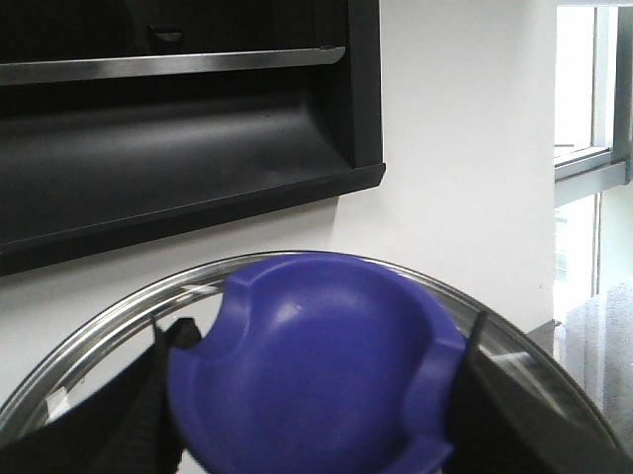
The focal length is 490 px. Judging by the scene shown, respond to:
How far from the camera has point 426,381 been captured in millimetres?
100

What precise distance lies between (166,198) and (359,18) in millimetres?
221

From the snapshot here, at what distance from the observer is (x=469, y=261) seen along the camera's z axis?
2.172 ft

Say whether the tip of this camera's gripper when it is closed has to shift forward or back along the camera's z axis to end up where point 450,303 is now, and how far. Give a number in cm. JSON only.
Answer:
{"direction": "forward", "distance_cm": 8.7}

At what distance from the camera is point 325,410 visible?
0.324 ft

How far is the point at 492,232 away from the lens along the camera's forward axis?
0.677 metres

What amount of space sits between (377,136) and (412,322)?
36.5 centimetres

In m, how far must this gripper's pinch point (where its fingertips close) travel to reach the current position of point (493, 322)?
0.143

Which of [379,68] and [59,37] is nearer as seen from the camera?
[59,37]

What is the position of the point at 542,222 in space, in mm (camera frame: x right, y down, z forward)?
(337, 8, 733)

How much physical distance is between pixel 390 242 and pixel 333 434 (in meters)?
0.495

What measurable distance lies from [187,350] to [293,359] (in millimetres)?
23

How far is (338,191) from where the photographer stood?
453mm

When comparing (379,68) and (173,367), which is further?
(379,68)

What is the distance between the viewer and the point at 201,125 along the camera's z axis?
41.0cm

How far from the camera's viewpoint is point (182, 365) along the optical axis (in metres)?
0.098

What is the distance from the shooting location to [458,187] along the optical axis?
627mm

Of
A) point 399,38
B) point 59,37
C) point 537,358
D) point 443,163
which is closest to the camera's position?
point 537,358

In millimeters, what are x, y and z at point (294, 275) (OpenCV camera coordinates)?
(-6, 14, 121)

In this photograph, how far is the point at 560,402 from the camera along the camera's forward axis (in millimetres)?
82

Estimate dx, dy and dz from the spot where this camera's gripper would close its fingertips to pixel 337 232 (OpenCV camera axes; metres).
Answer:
(0.023, -0.016, 0.424)

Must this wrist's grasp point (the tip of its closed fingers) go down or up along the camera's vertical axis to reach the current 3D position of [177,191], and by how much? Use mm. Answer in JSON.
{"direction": "up", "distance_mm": 54}

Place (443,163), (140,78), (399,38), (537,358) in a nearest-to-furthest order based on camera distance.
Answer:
1. (537,358)
2. (140,78)
3. (399,38)
4. (443,163)

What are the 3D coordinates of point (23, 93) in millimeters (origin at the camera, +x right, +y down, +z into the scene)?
(-206, -87, 344)

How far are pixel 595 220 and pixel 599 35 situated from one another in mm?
583

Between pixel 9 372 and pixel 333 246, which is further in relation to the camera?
pixel 333 246

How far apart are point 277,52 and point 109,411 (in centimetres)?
35.1
